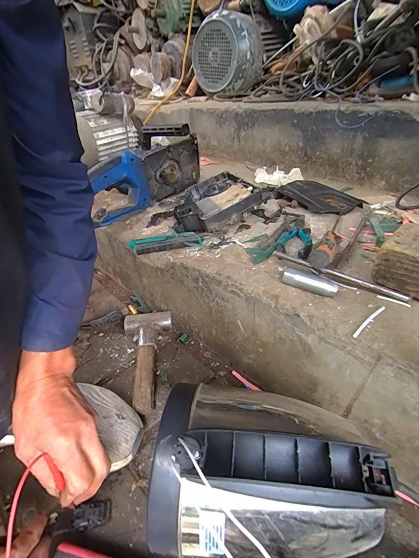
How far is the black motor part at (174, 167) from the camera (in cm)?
73.0
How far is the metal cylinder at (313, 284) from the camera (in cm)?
38.2
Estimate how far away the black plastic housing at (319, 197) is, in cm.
62.4
